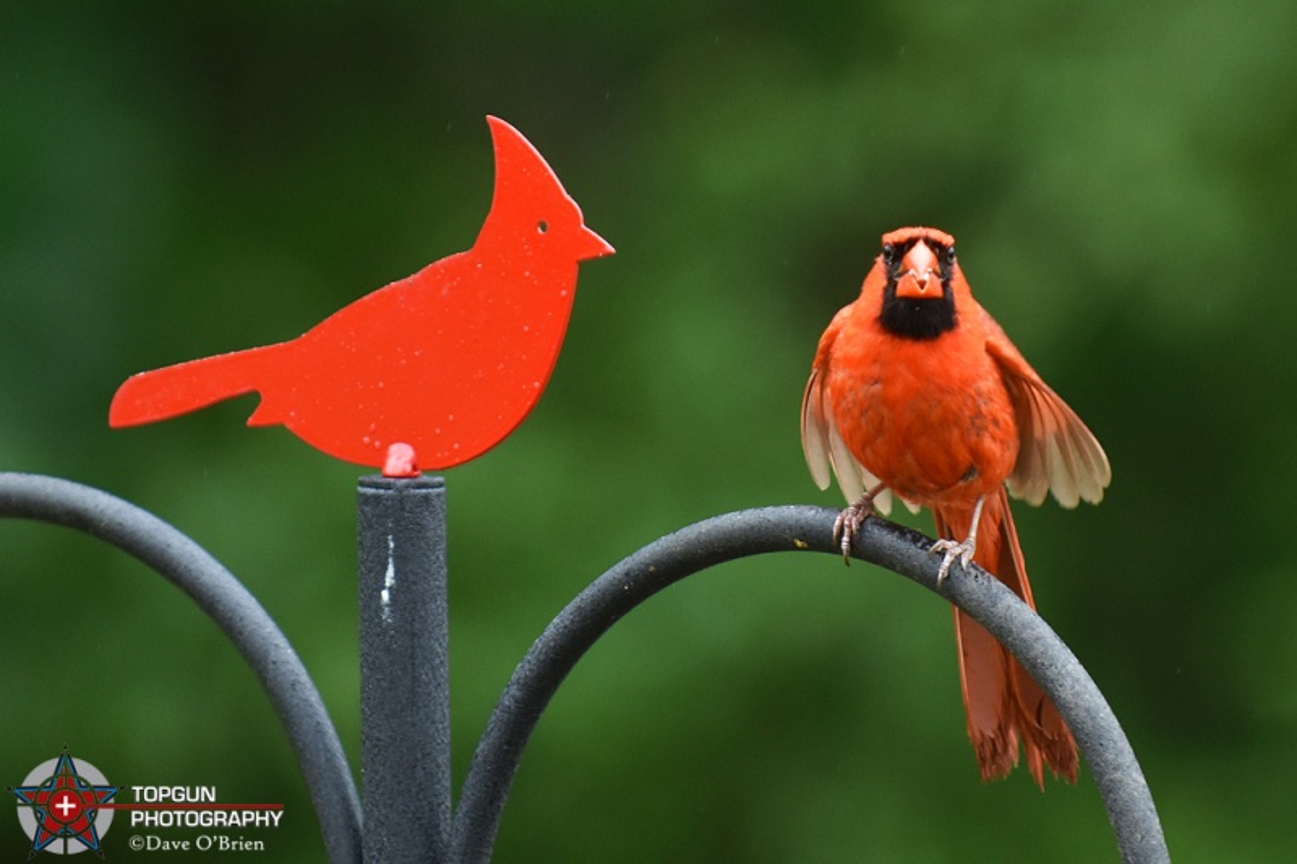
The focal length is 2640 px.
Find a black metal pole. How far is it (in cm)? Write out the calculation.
Location: (402, 668)
Edges: (402, 480), (406, 859)
Apparent size = sqrt((406 - 402)^2 + (859 - 480)^2) = 379 px
Actual size: about 12.1 cm
Depth = focal length * actual size / apparent size = 2640 * 12.1 / 379 = 84.3 cm
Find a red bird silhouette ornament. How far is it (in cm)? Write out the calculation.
Location: (415, 341)
Edges: (109, 423), (610, 248)
Apparent size = sqrt((610 - 109)^2 + (423 - 248)^2) = 531 px
Actual size: about 17.1 cm
Depth = focal length * actual size / apparent size = 2640 * 17.1 / 531 = 85.0 cm
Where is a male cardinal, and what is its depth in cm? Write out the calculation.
Location: (952, 457)
Edges: (884, 239), (1040, 783)
Apparent size = sqrt((1040 - 884)^2 + (783 - 239)^2) = 566 px
Actual size: about 20.7 cm
Depth = focal length * actual size / apparent size = 2640 * 20.7 / 566 = 96.6 cm
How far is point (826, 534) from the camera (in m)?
0.833
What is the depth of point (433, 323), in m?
0.851
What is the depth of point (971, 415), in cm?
95.7
